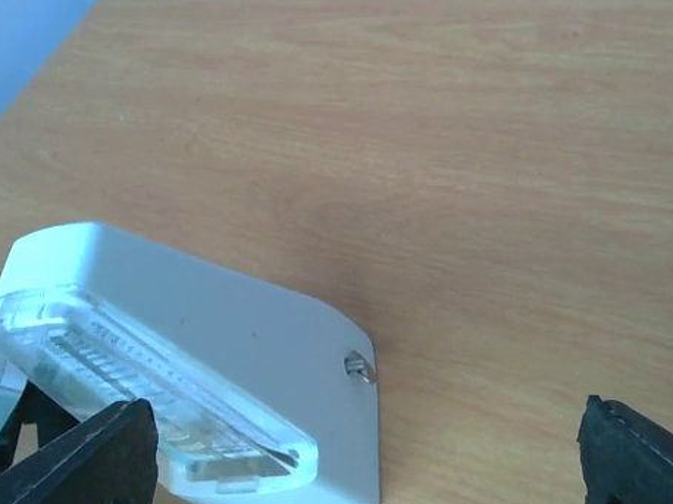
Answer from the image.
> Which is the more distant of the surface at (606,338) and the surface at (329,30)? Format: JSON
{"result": "surface at (329,30)"}
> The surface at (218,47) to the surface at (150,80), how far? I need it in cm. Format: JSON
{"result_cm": 8}
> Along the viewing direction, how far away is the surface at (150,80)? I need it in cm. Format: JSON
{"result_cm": 59}
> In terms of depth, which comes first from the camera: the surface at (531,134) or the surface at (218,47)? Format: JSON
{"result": "surface at (531,134)"}
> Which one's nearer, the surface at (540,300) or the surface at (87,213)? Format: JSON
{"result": "surface at (540,300)"}
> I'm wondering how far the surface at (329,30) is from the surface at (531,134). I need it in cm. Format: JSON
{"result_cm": 23}
